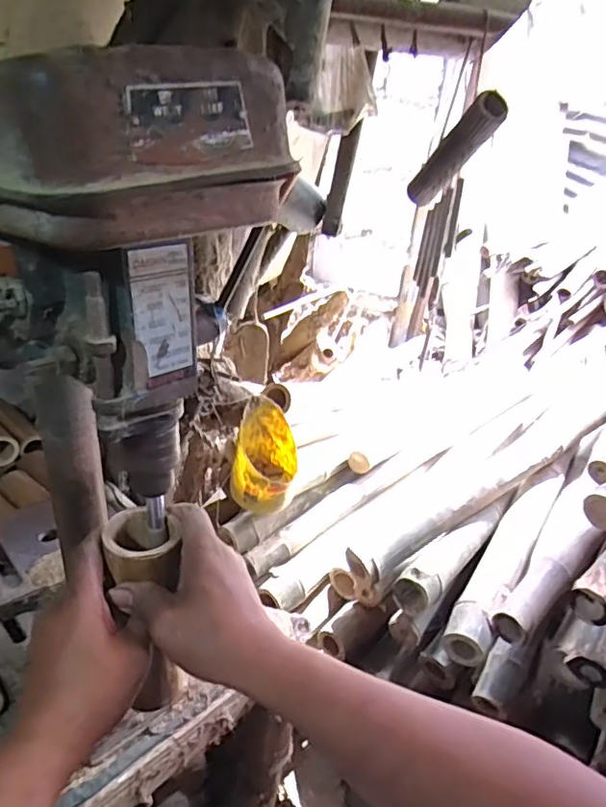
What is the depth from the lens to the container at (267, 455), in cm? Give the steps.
Edges: (273, 401), (253, 514)
Real span across the line of sight ≈ 16.4 cm
Apparent span = √((273 − 253)² + (514 − 401)²) = 115 px
Focal length ≈ 560 px
Depth = focal length × real span / apparent span = 560 × 16.4 / 115 = 79.9 cm
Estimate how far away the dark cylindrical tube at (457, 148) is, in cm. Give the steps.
Edges: (501, 96), (412, 203)
Real span across the line of sight ≈ 17.4 cm
Apparent span = √((501 − 412)² + (203 − 96)²) = 139 px
Depth = focal length × real span / apparent span = 560 × 17.4 / 139 = 70.1 cm
